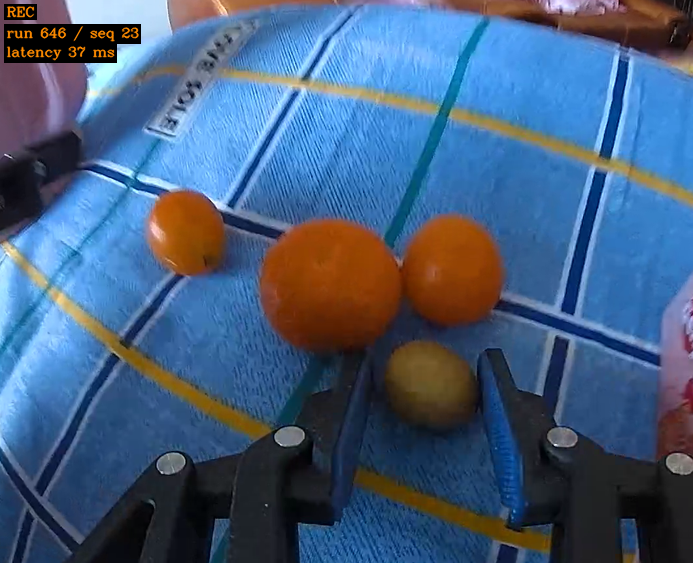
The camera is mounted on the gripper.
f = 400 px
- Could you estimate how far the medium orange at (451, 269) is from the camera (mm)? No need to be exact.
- Maybe 124 millimeters.
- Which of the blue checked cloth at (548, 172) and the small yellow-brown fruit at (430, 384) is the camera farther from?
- The blue checked cloth is the more distant one.
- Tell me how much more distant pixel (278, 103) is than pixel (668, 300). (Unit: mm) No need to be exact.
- It's 69 millimeters farther away.
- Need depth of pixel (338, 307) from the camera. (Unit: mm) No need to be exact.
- 118 millimeters or so.
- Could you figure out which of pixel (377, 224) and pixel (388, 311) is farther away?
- Pixel (377, 224) lies farther out.
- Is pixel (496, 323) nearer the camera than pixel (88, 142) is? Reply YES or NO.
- YES.
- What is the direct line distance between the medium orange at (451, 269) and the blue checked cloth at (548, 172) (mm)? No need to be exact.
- I get 76 millimeters.
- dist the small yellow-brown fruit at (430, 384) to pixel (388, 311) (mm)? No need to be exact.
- My estimate is 28 millimeters.
